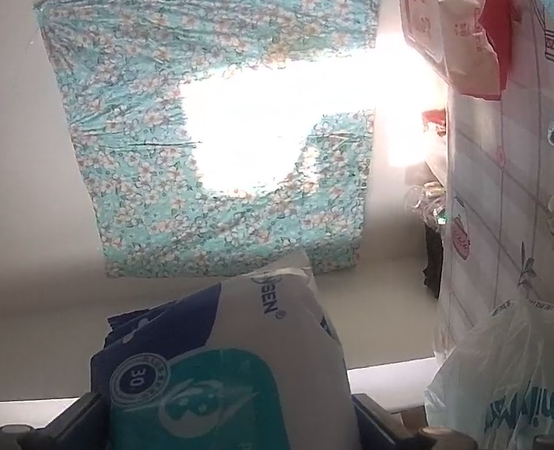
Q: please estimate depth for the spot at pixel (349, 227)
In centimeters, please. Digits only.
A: 228.4
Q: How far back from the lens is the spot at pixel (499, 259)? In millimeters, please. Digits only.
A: 506
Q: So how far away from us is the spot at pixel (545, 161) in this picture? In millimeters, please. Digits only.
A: 375
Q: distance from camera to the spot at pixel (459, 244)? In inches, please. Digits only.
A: 25.1
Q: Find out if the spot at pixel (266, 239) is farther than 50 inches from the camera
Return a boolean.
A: true
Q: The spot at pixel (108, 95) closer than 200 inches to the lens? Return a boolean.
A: true
